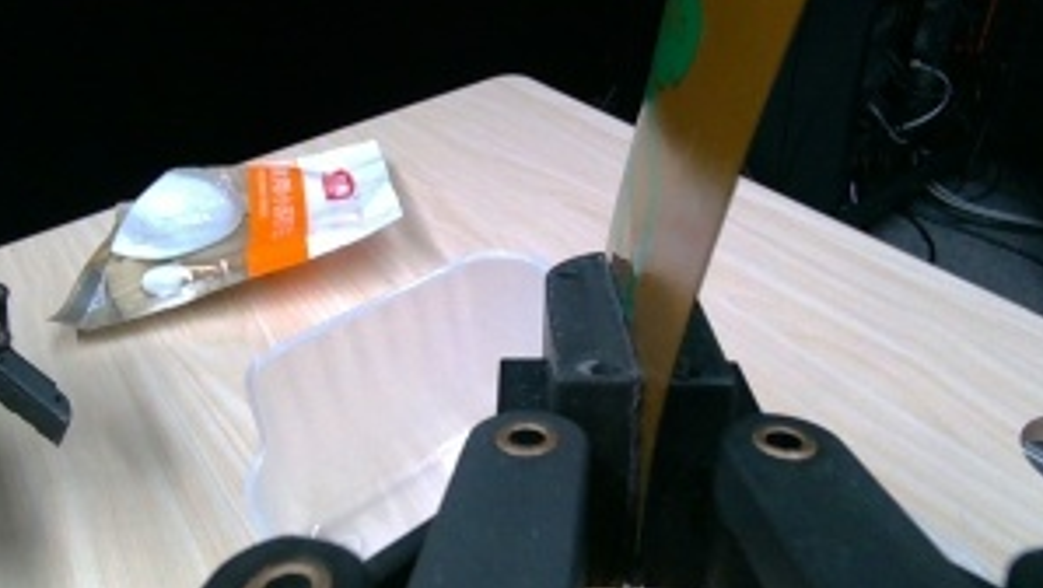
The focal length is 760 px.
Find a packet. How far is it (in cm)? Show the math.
Position in the image: (222, 225)
Edges: (81, 271), (381, 165)
Span in the image = sqrt((381 - 81)^2 + (271 - 165)^2) = 318 px
Actual span: about 20.2 cm
Distance from the camera = focal length * actual span / span in the image = 760 * 20.2 / 318 = 48.3 cm
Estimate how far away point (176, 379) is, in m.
0.412
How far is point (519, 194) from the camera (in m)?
0.550
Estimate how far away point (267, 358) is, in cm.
28.8
